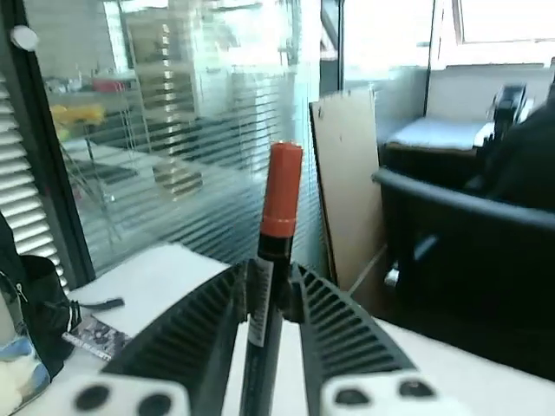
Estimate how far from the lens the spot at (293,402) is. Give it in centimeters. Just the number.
46.8
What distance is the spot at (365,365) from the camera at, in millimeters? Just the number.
83
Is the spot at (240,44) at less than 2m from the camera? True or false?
true
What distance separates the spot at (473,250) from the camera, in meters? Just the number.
0.606
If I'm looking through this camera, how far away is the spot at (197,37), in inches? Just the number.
32.5
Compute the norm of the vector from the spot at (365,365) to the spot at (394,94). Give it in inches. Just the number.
63.1
